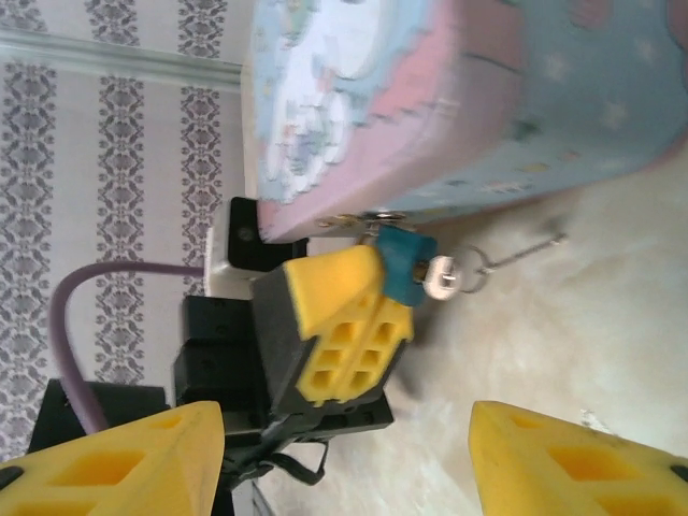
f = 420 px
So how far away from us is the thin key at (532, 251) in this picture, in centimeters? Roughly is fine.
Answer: 15 cm.
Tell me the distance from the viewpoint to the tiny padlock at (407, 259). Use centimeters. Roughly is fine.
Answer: 14 cm.
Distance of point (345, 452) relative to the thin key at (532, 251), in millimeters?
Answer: 233 mm.
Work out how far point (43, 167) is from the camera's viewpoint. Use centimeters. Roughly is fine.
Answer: 68 cm.
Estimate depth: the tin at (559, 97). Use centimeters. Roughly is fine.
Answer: 8 cm.
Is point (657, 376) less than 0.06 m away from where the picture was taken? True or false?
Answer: False.
